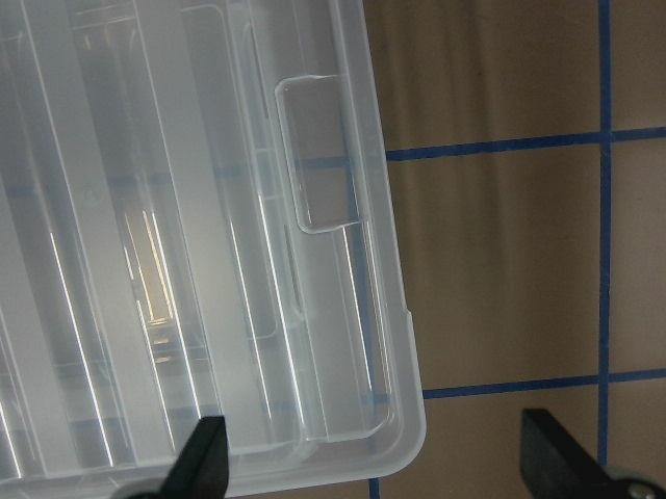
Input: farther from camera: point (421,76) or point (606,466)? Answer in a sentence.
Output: I think point (606,466).
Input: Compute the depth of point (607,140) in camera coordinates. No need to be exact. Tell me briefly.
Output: 18 inches or so.
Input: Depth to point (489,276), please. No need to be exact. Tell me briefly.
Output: Roughly 18 inches.
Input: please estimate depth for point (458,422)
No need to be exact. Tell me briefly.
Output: Approximately 20 inches.
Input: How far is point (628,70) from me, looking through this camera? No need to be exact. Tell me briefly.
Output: Close to 17 inches.
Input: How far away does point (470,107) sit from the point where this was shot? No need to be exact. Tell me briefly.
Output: Roughly 17 inches from the viewpoint.
